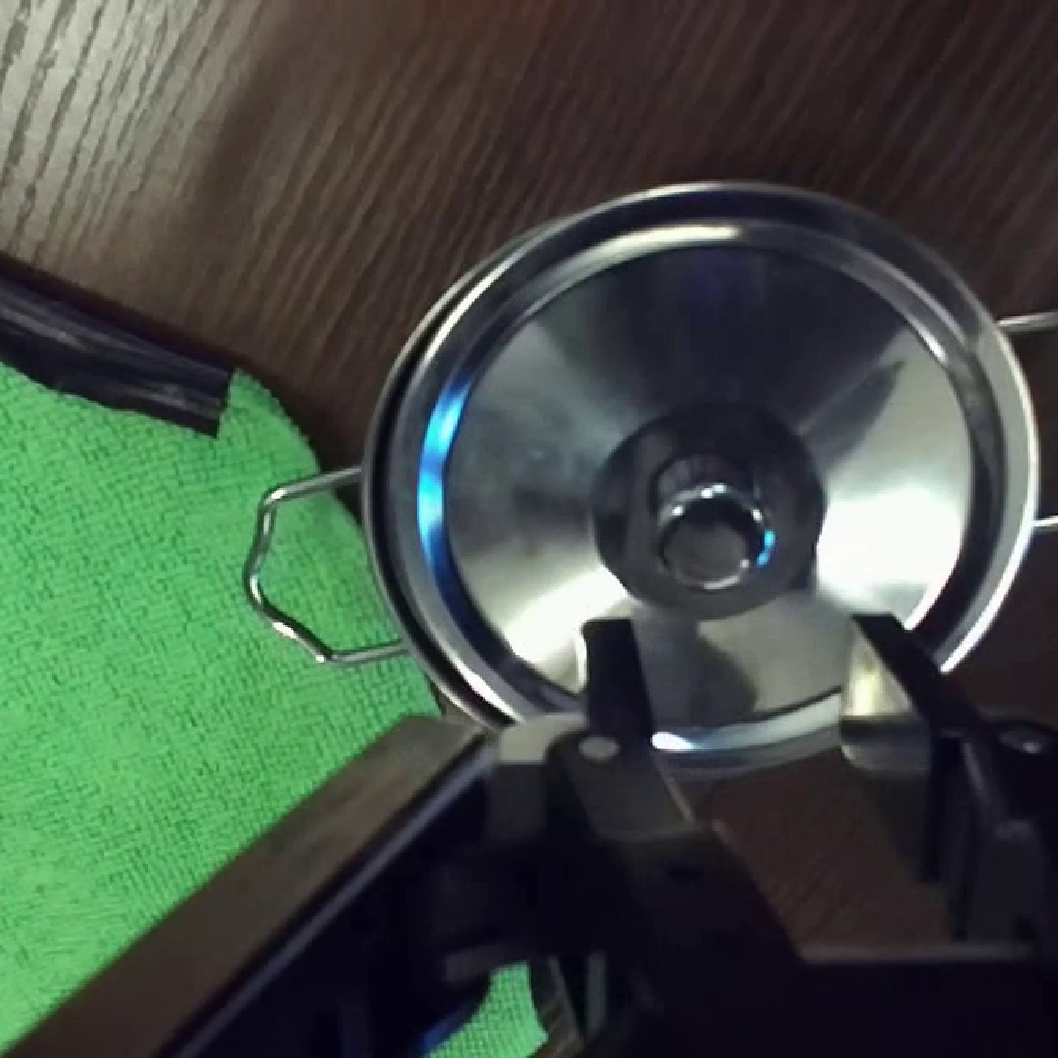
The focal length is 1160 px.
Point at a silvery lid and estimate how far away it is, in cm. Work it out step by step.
Pixel: (540, 473)
Edges: (410, 340), (994, 619)
Size in pixels = sqrt((994 - 410)^2 + (619 - 340)^2) = 647 px
Real size ≈ 10.1 cm
Depth = focal length * real size / size in pixels = 1160 * 10.1 / 647 = 18.1 cm
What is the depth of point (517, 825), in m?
0.120
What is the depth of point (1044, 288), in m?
0.191
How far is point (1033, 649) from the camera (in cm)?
22.2
